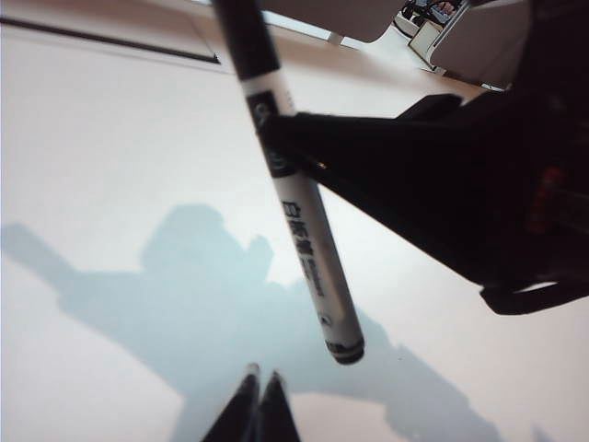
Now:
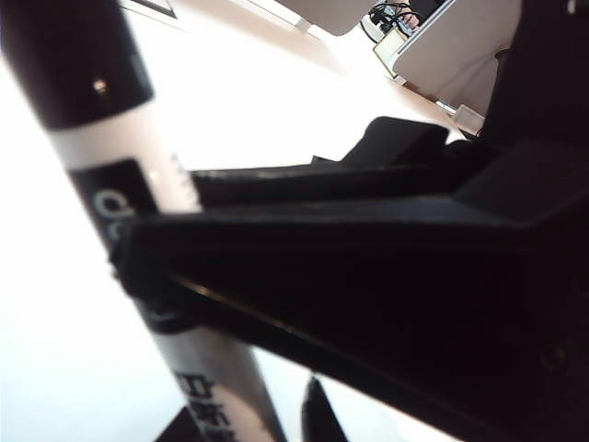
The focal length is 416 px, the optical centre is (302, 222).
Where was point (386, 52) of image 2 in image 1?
[422, 46]
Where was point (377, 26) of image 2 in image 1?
[411, 19]
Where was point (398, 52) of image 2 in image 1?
[433, 45]
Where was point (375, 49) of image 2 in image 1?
[410, 44]
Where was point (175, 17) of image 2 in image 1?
[219, 62]
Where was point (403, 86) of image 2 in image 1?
[444, 76]
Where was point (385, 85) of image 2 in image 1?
[424, 78]
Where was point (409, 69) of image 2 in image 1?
[447, 59]
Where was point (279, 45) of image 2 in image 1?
[314, 65]
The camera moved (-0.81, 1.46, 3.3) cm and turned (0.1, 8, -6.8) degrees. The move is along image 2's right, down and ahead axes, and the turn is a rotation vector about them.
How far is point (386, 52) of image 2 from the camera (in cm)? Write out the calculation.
In image 1: (422, 46)
Lens distortion: small
Without the rotation = (422, 46) rotated by (-0.1, -8, 6.8) degrees = (380, 64)
Shift in y = 64 - 52 = 12 px
Pixels from centre = 64 - 222 = -158 px
Depth = (focal length × move down - pixels from centre × move ahead) / shift = (416 × 1.46 - (-158) × 3.3) / 12 = (607.36 - (-521.4)) / 12 = 1128.76 / 12 = 94.1 cm
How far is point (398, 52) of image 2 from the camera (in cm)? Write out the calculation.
In image 1: (433, 45)
Lens distortion: small
Without the rotation = (433, 45) rotated by (-0.1, -8, 6.8) degrees = (390, 65)
Shift in y = 65 - 52 = 13 px
Pixels from centre = 65 - 222 = -157 px
Depth = (focal length × move down - pixels from centre × move ahead) / shift = (416 × 1.46 - (-157) × 3.3) / 13 = (607.36 - (-518.1)) / 13 = 1125.46 / 13 = 86.6 cm
